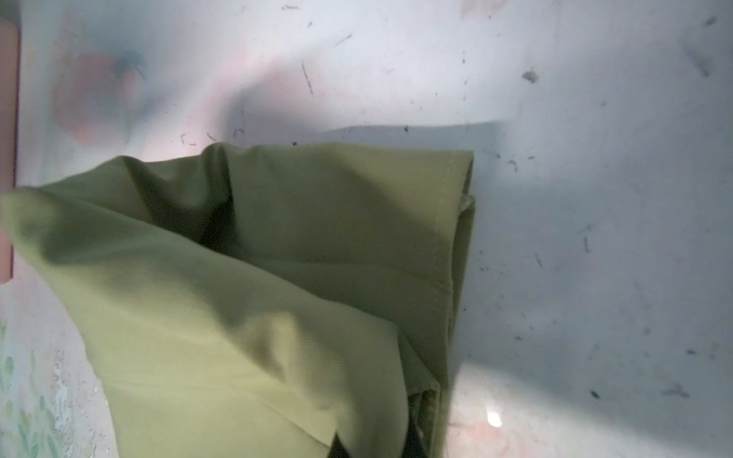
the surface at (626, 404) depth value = 8.6 cm
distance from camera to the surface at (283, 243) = 12.5 cm
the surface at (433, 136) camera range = 10.7 cm
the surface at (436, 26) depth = 10.5 cm
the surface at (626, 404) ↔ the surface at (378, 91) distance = 14.4 cm
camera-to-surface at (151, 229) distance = 9.9 cm
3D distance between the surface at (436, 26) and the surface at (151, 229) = 13.5 cm
